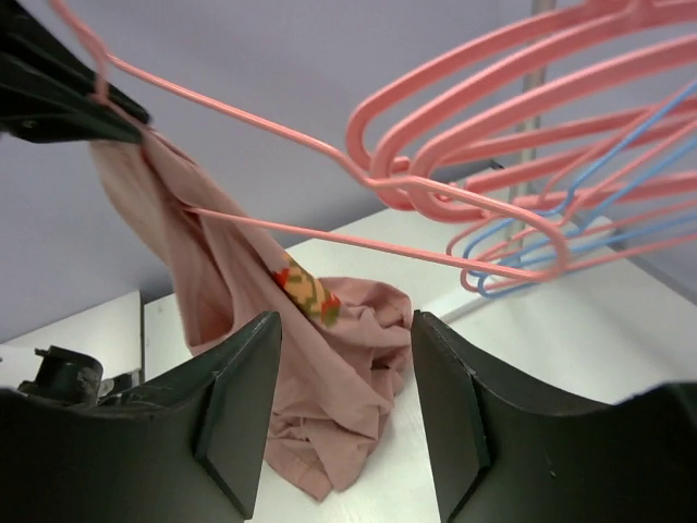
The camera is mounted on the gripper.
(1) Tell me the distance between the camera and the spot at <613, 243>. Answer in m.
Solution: 0.637 meters
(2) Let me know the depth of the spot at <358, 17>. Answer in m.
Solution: 0.636 meters
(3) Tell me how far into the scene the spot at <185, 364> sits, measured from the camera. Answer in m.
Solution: 0.100 meters
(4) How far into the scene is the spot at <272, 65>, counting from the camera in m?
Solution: 0.631 meters
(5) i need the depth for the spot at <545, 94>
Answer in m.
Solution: 0.261 meters
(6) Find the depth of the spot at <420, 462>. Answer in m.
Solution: 0.454 meters
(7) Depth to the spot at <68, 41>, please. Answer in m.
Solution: 0.515 meters
